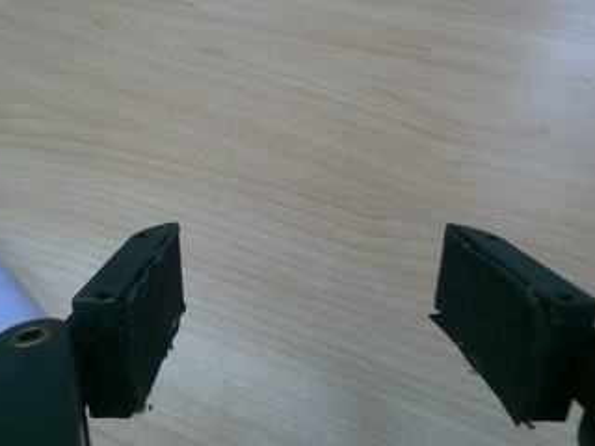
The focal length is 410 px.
Which of the point at column 594, row 346 and the point at column 276, row 298 is at the greater distance from the camera?
=> Farther: the point at column 276, row 298
Could you estimate how far the point at column 339, row 199 is from the camera, in metres?
=> It's roughly 0.190 meters from the lens.
Is the distance from the camera to the point at column 26, row 333 smaller than the distance from the camera to the point at column 171, row 209? Answer yes or no.
=> yes
What is the Euclidean distance between the point at column 276, row 298 and the point at column 322, row 216, in metres?
=> About 0.046 meters.
What is the distance between the camera and the point at column 428, row 287, in metres?
=> 0.164 meters from the camera.
